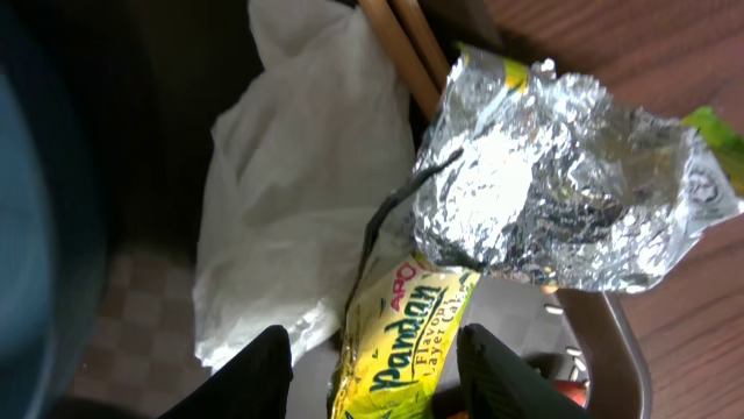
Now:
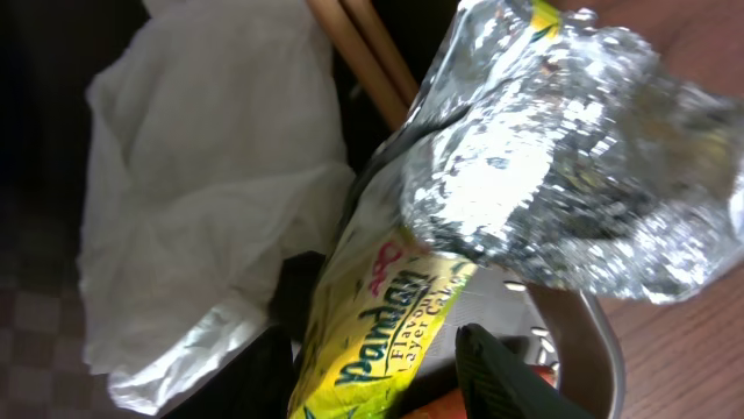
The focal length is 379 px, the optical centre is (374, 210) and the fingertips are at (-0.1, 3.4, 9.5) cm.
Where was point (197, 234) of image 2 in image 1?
[292, 253]
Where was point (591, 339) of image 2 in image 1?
[620, 359]
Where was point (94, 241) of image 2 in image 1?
[208, 258]
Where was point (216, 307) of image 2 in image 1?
[305, 315]
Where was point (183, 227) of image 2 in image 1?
[281, 247]
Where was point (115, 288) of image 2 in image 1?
[225, 296]
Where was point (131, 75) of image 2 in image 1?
[247, 116]
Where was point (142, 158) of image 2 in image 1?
[250, 186]
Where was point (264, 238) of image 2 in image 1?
[352, 258]
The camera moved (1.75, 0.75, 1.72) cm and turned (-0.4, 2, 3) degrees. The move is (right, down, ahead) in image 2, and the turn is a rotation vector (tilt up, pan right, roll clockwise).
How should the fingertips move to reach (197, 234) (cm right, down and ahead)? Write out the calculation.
In image 1: (292, 253)
Lens distortion: small
With the camera's turn undone = (292, 253) rotated by (0.4, -2, -3) degrees = (280, 255)
Parallax in x = 280 − 197 = 83 px
Pixels from centre = 280 − 374 = -94 px
Depth = (focal length × move right − pixels from centre × move ahead) ÷ parallax = (379 × 1.75 − (-94) × 1.72) ÷ 83 = (663.25 − (-161.68)) ÷ 83 = 824.93 ÷ 83 = 9.9 cm
Right of the camera = (x − centre x) × depth ÷ focal length = (197 − 374) × 9.9 ÷ 379 = -4.6 cm
Down from the camera = (y − centre y) × depth ÷ focal length = (234 − 210) × 9.9 ÷ 379 = 0.6 cm
From the fingertips = (right, down, depth) − fingertips = (-4.6, 0.6, 9.9) − (-0.1, 3.4, 9.5) = (-4.5, -2.8, 0.4) cm
Between the fingers? no
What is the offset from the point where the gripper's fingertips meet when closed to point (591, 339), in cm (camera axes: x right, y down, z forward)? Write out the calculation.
In image 1: (620, 359)
Lens distortion: small, but the point shifts too little to triangulate reliably
Estimated depth ≈ 12.6 cm
Right of the camera = (x − centre x) × depth ÷ focal length = (591 − 374) × 12.6 ÷ 379 = 7.2 cm
Down from the camera = (y − centre y) × depth ÷ focal length = (339 − 210) × 12.6 ÷ 379 = 4.3 cm
From the fingertips = (right, down, depth) − fingertips = (7.2, 4.3, 12.6) − (-0.1, 3.4, 9.5) = (7.3, 0.9, 3.1) cm
Between the fingers? no
